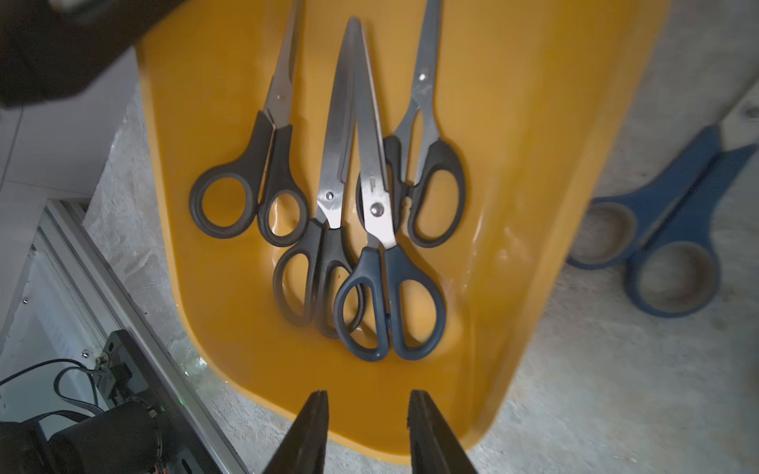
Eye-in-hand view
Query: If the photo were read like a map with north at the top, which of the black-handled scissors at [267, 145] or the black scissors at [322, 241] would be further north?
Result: The black-handled scissors.
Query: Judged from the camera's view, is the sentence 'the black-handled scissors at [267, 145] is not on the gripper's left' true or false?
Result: False.
